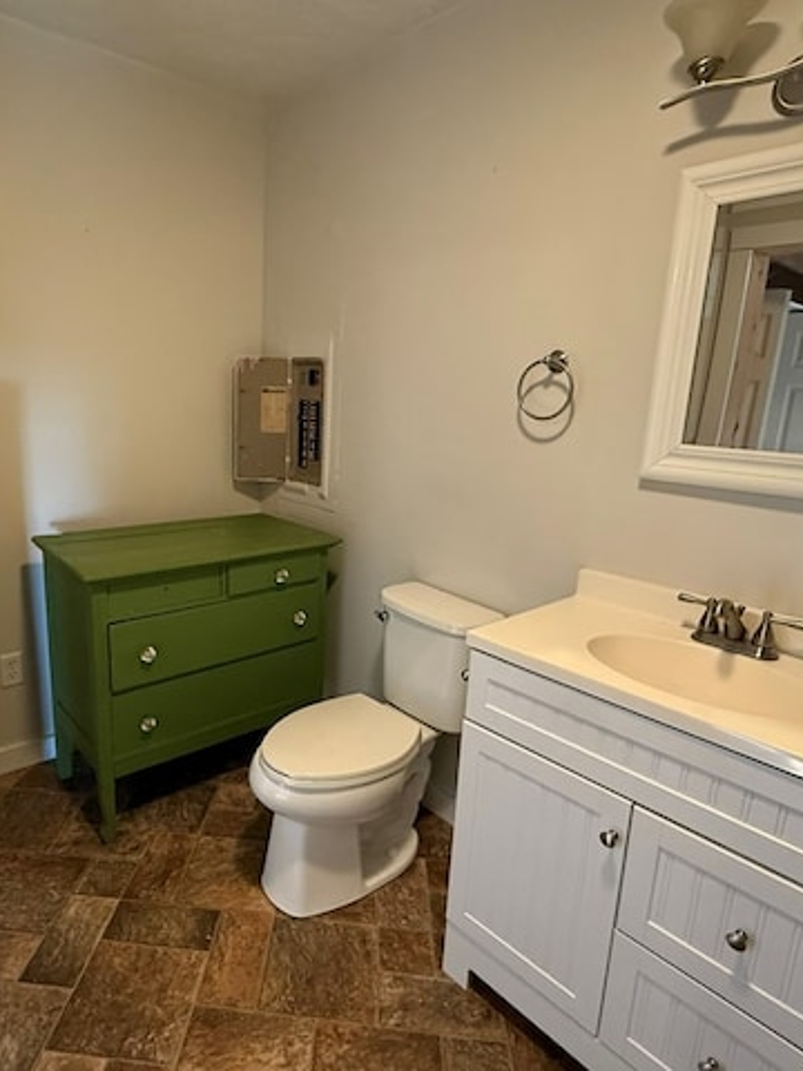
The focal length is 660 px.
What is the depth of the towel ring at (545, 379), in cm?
168.8
